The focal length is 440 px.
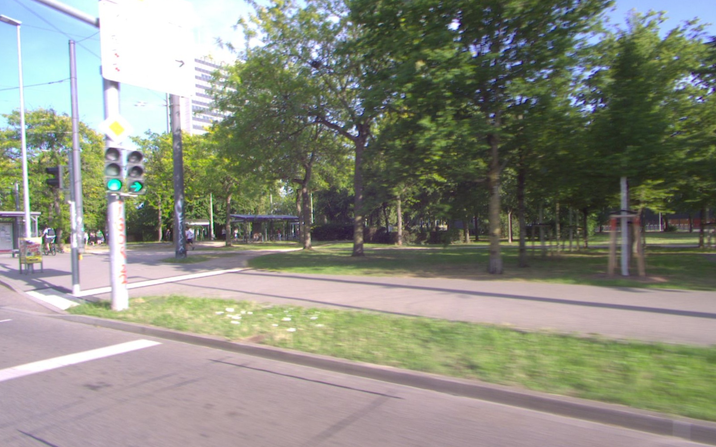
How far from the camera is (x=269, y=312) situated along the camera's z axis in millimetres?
7683

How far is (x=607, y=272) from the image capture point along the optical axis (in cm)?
1180

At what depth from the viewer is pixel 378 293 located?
904 centimetres

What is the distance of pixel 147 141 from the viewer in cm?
4038

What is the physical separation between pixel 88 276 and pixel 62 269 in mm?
3789

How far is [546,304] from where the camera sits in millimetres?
7148

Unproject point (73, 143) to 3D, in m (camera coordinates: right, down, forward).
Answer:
(-21.48, -5.79, 34.44)

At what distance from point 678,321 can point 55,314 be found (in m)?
10.7

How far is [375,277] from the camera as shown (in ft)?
38.1

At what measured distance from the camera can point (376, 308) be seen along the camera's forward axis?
293 inches

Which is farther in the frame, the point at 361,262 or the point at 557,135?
the point at 361,262

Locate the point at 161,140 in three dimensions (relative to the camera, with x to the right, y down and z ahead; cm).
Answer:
(-1723, -698, 3963)

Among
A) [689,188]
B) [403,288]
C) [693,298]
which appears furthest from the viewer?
[689,188]

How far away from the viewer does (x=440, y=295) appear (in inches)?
330

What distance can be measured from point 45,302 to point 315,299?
6616mm

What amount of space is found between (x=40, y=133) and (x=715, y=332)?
4105 centimetres

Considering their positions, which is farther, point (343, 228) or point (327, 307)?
point (343, 228)

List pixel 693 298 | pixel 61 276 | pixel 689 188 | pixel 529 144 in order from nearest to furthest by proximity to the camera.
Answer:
pixel 693 298
pixel 529 144
pixel 61 276
pixel 689 188

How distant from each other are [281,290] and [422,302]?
3628mm

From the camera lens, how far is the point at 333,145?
25.8 metres

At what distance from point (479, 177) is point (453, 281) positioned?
3094mm

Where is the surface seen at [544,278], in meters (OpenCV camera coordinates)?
(4.58, 1.31, 10.49)
